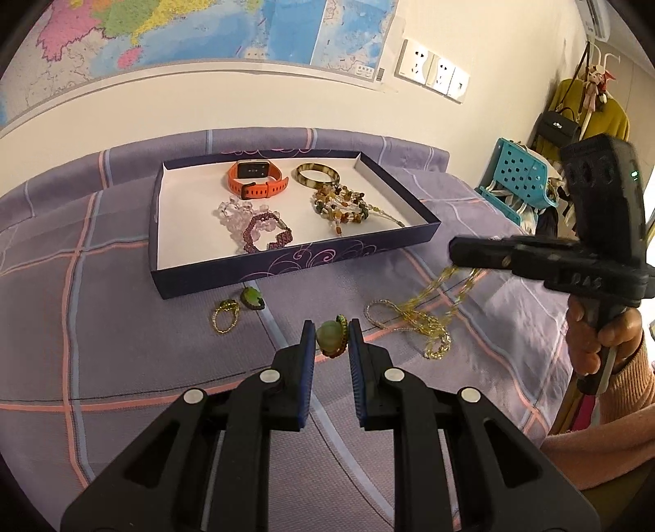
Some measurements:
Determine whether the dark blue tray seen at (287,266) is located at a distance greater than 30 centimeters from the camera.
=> no
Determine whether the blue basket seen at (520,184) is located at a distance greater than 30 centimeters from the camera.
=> yes
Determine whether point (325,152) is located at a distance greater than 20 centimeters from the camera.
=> yes
